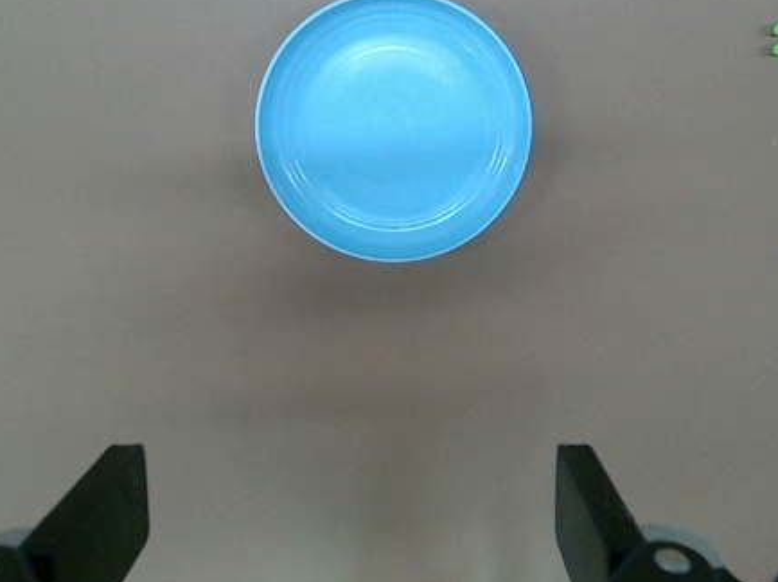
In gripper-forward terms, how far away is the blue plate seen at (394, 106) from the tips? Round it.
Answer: ~14 in
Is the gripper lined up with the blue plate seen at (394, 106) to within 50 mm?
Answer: Nope
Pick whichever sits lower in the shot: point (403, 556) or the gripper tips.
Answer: Point (403, 556)
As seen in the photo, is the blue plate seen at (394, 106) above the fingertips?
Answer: Yep
